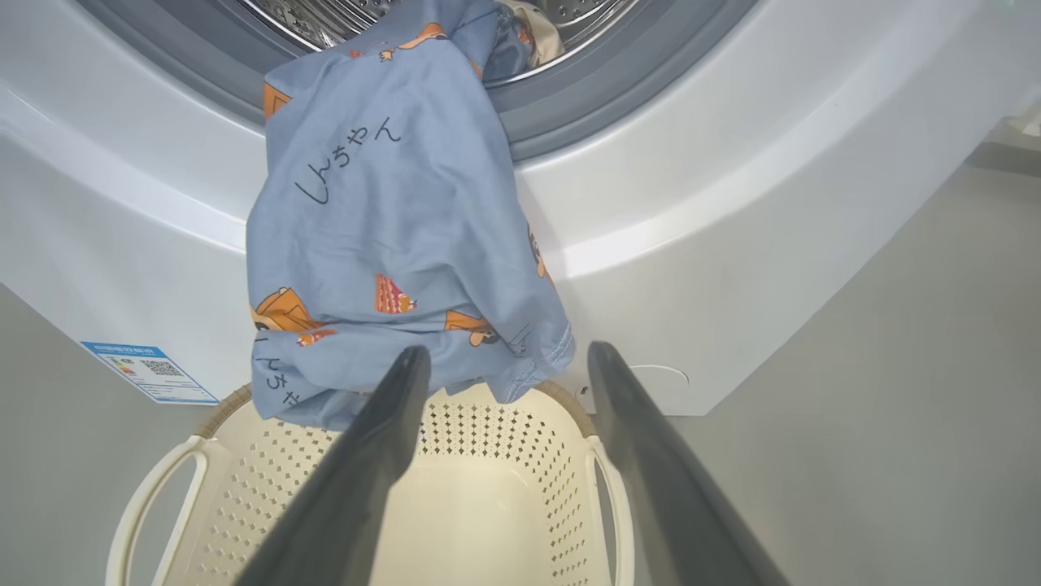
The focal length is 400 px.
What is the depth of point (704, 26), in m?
0.159
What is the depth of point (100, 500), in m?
0.352
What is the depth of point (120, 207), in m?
0.204
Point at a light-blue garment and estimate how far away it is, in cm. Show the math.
Pixel: (395, 261)
Endpoints: (247, 233), (515, 193)
Span in the image = sqrt((515 - 247)^2 + (233 - 193)^2) = 271 px
Real span: about 12.1 cm
Distance from the camera = focal length * real span / span in the image = 400 * 12.1 / 271 = 17.9 cm
